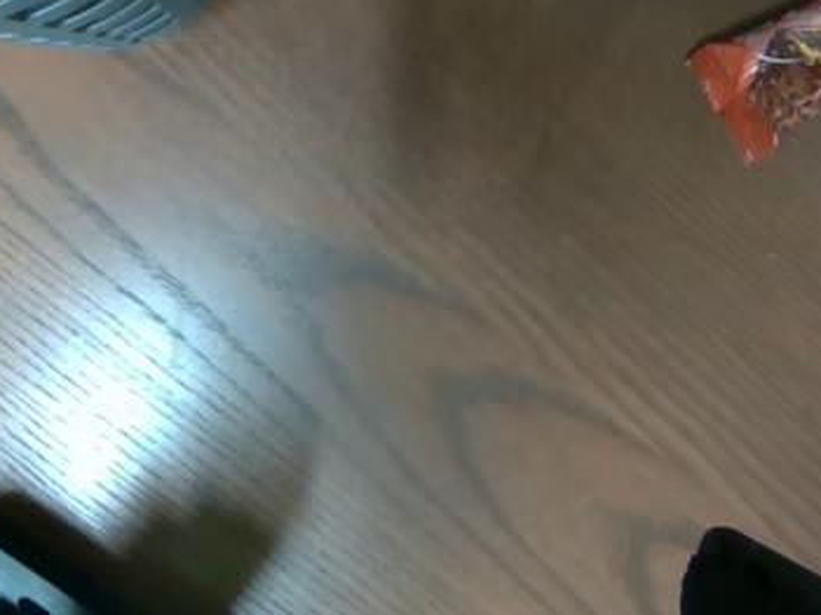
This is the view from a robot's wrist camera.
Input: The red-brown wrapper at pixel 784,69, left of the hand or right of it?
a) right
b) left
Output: a
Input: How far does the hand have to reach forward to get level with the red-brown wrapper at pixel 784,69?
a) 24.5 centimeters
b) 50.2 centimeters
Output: a
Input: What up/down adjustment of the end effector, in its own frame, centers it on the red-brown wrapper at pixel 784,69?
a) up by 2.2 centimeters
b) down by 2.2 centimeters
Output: a
